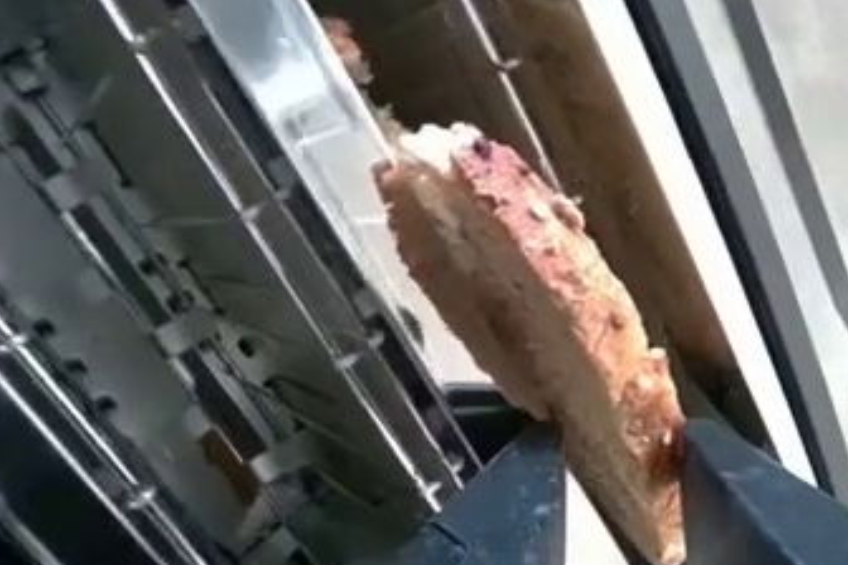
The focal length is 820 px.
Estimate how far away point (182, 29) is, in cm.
8.9
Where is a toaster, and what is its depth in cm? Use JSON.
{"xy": [59, 278], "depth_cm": 21.2}
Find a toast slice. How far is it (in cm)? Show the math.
Pixel: (526, 331)
Opposite edges: (487, 372), (615, 276)
Apparent span = √((615 - 487)² + (372 - 276)²) = 160 px
Real span ≈ 2.1 cm
Distance = focal length · real span / apparent span = 820 · 2.1 / 160 = 10.8 cm
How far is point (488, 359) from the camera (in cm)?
10.7
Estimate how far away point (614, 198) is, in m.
0.133
